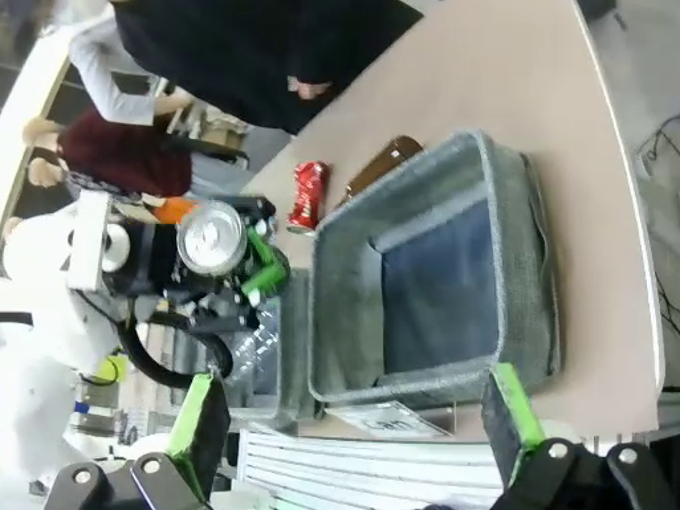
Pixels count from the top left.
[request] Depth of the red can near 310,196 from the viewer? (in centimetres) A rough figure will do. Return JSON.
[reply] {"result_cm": 79}
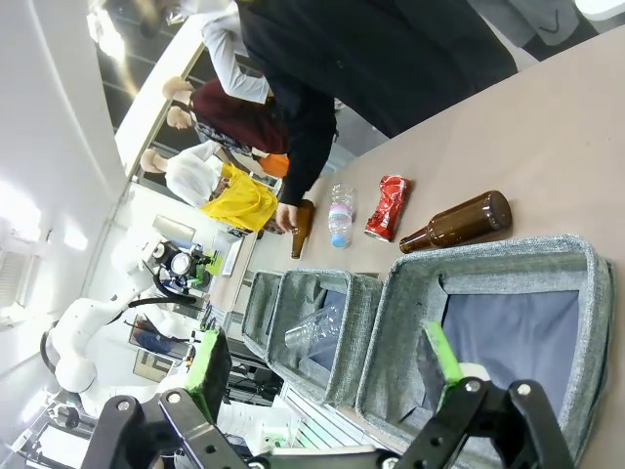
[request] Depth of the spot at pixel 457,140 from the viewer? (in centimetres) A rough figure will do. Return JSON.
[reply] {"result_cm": 56}
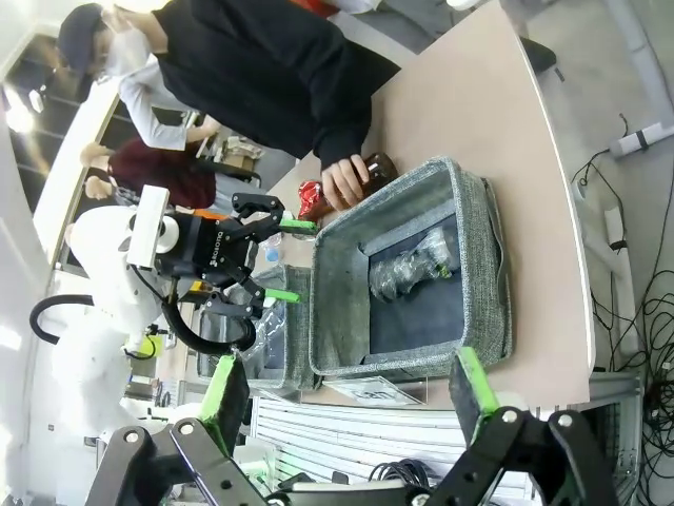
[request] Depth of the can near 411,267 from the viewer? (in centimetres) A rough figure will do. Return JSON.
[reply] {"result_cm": 49}
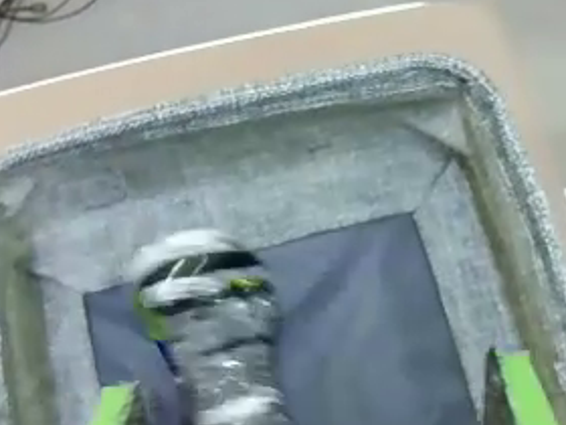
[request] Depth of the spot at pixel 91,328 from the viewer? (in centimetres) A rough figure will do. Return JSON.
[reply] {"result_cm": 33}
